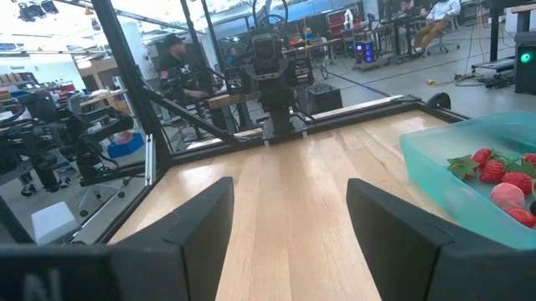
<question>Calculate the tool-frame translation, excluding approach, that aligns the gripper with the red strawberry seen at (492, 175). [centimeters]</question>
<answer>The in-plane displacement from the gripper axis to the red strawberry seen at (492, 175) amounts to 29.3 centimeters to the right and 10.3 centimeters down.</answer>
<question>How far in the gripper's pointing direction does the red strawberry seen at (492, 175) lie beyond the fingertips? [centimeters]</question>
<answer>Close to 23.7 centimeters.</answer>
